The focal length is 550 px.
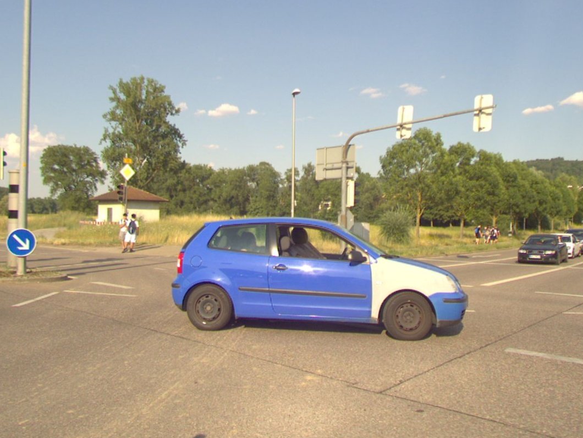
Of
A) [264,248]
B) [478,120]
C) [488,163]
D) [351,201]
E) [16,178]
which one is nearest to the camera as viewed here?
[264,248]

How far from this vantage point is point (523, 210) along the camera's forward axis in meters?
57.1

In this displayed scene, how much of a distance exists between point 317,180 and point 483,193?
2612cm

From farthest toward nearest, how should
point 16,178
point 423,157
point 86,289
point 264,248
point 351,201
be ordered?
point 423,157 > point 351,201 > point 16,178 > point 86,289 > point 264,248

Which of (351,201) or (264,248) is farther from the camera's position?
(351,201)

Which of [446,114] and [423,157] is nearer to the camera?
[446,114]

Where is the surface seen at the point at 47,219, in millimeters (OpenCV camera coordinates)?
(-32279, 3, 72260)

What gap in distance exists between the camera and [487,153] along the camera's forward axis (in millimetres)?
50276

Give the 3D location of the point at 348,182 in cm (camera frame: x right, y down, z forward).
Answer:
(264, -162, 2525)

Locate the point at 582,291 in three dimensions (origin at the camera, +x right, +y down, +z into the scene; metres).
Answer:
(7.00, 1.67, 13.33)

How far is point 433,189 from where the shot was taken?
39.1 meters

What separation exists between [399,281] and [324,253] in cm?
120

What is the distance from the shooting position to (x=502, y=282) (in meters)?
15.3

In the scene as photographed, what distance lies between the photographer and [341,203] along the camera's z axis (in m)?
24.8

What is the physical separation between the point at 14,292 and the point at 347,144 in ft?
56.4

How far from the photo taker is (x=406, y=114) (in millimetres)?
23052

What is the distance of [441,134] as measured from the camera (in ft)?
137

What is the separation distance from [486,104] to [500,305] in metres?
12.4

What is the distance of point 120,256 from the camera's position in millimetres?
23293

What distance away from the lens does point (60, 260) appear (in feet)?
65.8

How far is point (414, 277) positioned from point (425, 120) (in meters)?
16.5

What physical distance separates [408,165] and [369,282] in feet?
112

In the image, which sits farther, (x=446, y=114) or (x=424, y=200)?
(x=424, y=200)
